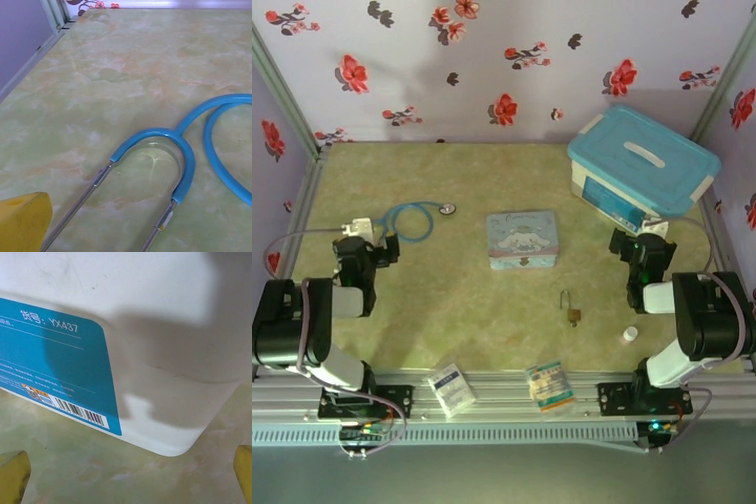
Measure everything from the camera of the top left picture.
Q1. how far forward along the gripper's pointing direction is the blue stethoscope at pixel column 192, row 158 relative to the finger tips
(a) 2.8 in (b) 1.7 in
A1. (a)

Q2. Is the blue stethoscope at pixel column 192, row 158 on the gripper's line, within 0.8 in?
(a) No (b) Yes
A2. (a)

